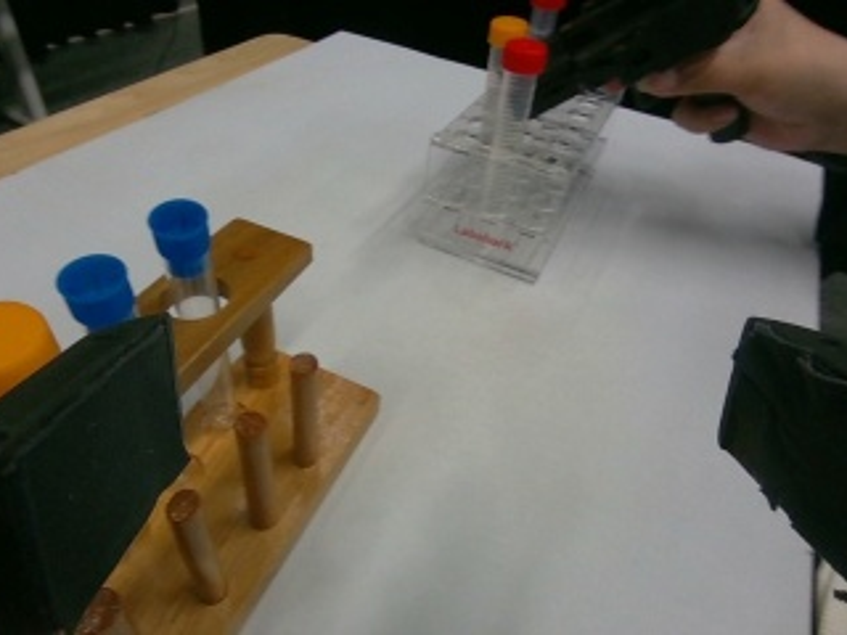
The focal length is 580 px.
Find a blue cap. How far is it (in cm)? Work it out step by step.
Location: (93, 287)
Edges: (69, 305), (125, 277)
Size in the image = √((125 − 69)² + (305 − 277)²) = 63 px
Actual size ≈ 1.4 cm
Depth = focal length × actual size ÷ size in the image = 580 × 1.4 ÷ 63 = 12.9 cm
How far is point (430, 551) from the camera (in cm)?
22.2
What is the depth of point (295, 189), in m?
0.404
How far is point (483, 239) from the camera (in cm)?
34.6
